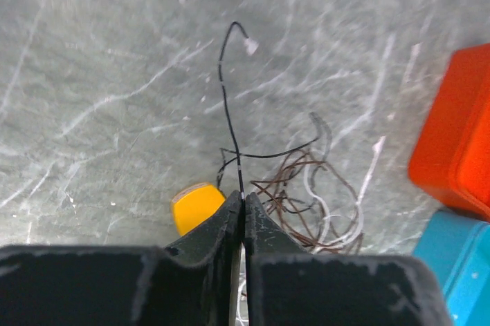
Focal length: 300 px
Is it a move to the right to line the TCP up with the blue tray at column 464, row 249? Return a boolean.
true
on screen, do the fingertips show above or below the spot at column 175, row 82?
below
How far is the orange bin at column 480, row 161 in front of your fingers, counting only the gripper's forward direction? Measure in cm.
roughly 18.3 cm
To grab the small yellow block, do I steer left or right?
left
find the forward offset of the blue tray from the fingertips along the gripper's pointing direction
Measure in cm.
roughly 5.5 cm
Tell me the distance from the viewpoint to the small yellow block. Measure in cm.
roughly 22.5 cm
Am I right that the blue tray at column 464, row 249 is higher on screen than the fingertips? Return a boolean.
false
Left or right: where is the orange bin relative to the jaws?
right
